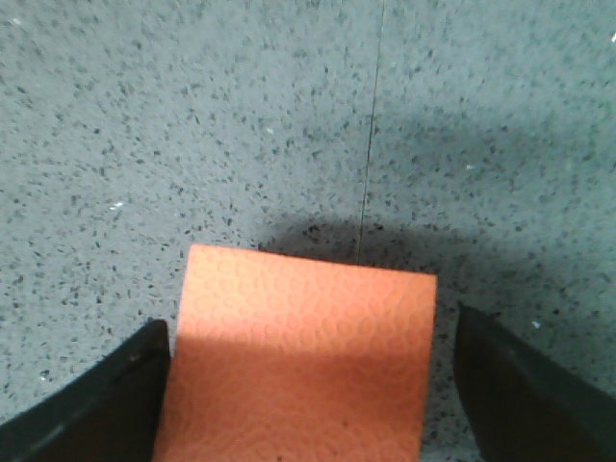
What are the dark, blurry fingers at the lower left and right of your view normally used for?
They are normally used for gripping and holding objects.
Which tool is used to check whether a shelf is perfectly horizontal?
A spirit level
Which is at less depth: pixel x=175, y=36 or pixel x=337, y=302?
pixel x=337, y=302
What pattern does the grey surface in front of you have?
Speckled, with small light and dark flecks
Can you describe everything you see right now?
I see a plain orange block at the bottom centre of my view, with a dark, blurry gripper finger on each side of it. It is over a grey speckled surface with a thin dark line running up from behind the block. Soft shadows fall across parts of the surface.
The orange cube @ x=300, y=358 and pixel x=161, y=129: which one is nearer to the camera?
the orange cube @ x=300, y=358
